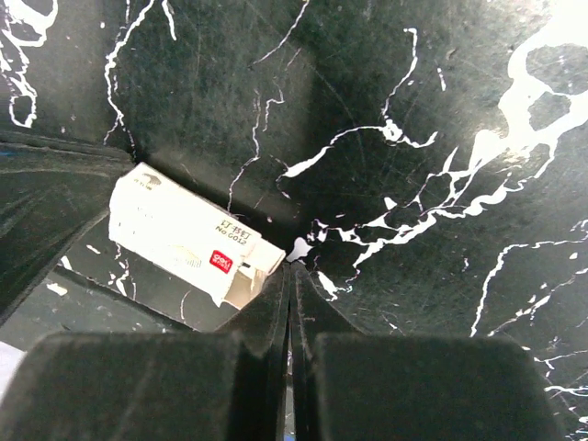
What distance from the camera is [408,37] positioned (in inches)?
3.67

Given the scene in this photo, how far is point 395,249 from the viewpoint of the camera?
0.134 meters

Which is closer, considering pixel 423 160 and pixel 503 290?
pixel 423 160

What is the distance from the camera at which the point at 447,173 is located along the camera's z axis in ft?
0.366

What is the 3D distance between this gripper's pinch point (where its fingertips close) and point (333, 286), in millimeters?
20

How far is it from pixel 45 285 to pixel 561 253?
0.271 m

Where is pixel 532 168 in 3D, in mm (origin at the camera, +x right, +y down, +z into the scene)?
(70, -16, 104)

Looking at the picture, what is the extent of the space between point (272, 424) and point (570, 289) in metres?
0.117

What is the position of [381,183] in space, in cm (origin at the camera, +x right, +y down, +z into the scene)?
(2.9, -1.4, 12.0)

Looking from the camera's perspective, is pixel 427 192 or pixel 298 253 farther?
pixel 298 253

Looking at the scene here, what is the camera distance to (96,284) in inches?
8.33

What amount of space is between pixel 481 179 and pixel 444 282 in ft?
0.148

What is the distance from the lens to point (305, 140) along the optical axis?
118 millimetres

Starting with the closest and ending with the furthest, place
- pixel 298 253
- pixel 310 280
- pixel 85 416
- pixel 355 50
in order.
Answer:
pixel 85 416, pixel 355 50, pixel 310 280, pixel 298 253

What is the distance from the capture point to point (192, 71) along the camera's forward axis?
0.114 meters

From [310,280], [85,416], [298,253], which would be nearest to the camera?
[85,416]

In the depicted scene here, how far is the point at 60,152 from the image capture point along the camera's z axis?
0.109 meters

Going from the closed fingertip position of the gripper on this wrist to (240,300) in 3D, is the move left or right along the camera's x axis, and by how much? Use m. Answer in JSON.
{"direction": "left", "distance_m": 0.020}

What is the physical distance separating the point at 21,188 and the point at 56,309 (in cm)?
17.5

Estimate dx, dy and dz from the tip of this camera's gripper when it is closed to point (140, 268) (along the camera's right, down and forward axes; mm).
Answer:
(-77, 3, 33)

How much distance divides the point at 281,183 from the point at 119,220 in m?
0.062

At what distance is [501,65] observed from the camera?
9.1 cm

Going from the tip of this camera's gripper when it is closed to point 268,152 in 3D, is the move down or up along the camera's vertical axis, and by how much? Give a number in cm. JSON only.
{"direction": "up", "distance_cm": 4.4}

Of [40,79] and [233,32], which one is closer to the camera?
[233,32]

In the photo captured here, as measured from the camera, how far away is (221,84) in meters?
0.114

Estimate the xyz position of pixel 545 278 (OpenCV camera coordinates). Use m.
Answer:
(0.088, 0.019, 0.124)

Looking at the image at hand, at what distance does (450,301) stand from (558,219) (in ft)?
0.161
